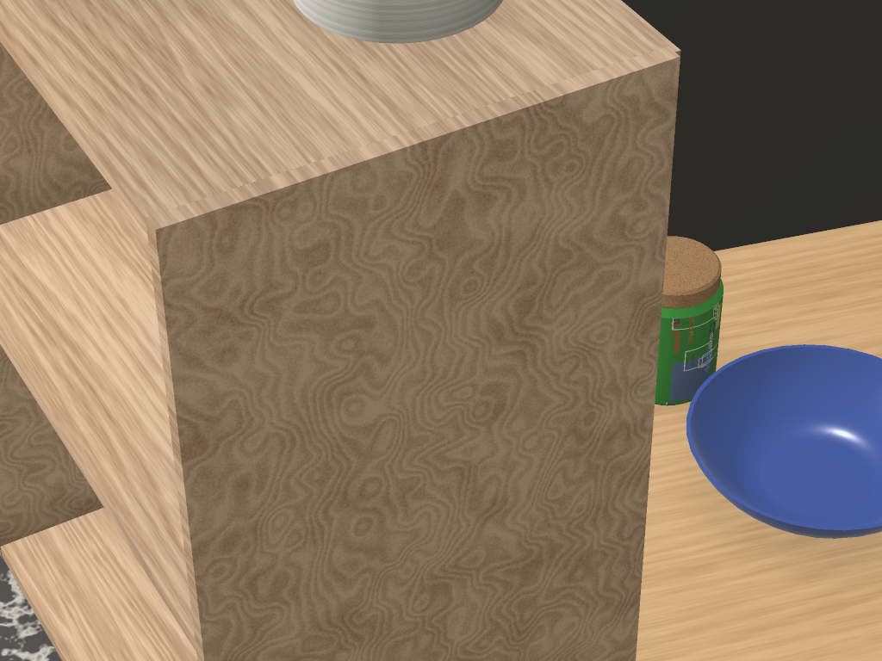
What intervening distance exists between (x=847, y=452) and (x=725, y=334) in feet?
0.489

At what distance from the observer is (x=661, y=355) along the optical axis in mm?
1522

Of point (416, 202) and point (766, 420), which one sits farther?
point (766, 420)

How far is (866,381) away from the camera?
1531 millimetres

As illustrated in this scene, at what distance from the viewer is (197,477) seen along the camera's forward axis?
3.180 feet

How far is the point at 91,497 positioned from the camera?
1.460 meters

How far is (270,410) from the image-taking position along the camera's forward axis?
0.968 metres

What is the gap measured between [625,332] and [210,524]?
22.2 cm

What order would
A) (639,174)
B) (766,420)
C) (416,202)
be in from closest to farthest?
1. (416,202)
2. (639,174)
3. (766,420)

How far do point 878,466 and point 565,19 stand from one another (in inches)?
23.97

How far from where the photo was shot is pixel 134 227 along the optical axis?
4.241 feet

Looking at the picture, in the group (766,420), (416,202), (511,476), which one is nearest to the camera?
(416,202)

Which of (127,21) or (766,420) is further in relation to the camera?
(766,420)

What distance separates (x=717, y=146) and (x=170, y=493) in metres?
0.884

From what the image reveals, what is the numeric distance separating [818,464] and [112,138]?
72.2 cm

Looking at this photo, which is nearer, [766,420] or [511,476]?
[511,476]

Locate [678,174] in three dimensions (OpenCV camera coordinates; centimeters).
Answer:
(20.3, -13.4, 189.3)

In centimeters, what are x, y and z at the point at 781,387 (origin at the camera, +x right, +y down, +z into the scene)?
(23.7, 4.0, 153.9)

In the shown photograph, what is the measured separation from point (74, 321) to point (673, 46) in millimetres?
413

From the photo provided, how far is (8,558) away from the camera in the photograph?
1436 millimetres

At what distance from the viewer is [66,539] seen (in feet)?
4.752

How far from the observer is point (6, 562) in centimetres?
144.3

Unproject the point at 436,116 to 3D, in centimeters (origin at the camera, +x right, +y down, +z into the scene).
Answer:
(-0.2, -9.1, 93.8)
